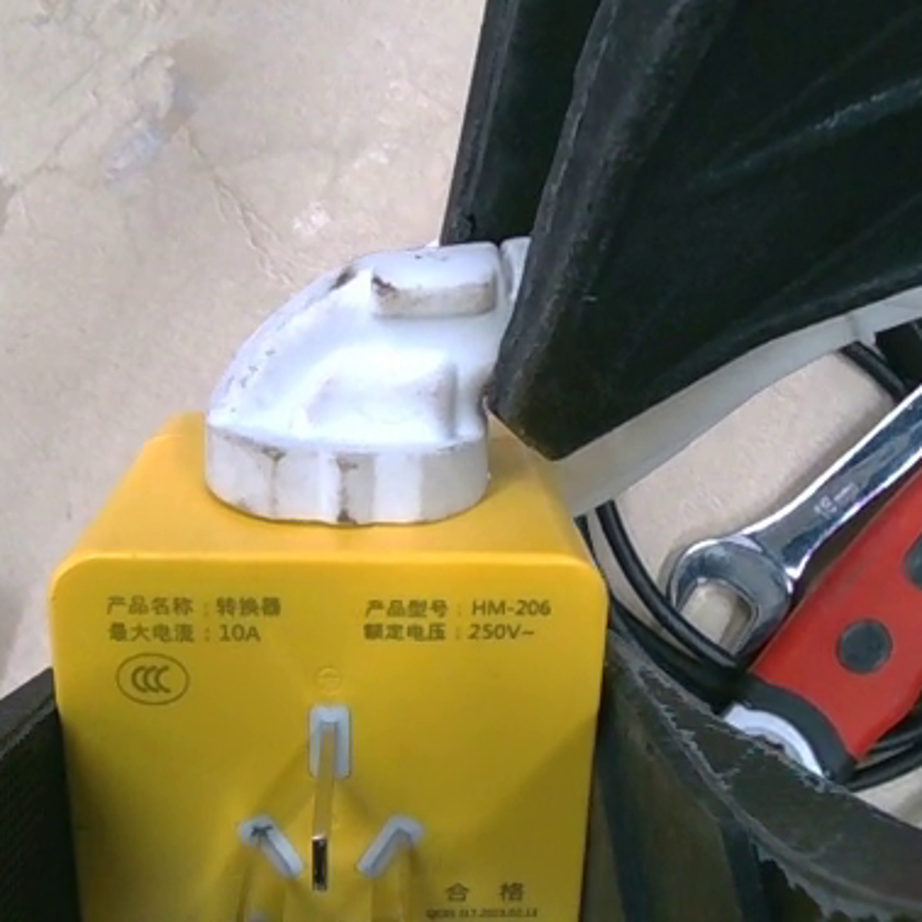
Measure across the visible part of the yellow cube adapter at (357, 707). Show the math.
Physical span ≈ 5.8 cm
Endpoints: (59, 707), (596, 707)
Span in pixels = 596 − 59 = 537 px
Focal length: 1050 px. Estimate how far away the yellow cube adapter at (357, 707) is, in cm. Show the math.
Distance = focal length × physical span / span in pixels = 1050 × 5.8 / 537 = 11.3 cm
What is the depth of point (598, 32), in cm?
9.4
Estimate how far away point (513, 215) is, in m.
0.12
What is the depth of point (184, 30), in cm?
33.2
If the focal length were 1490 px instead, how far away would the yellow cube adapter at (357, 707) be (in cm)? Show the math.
Distance = focal length × physical span / span in pixels = 1490 × 5.8 / 537 = 16.1 cm
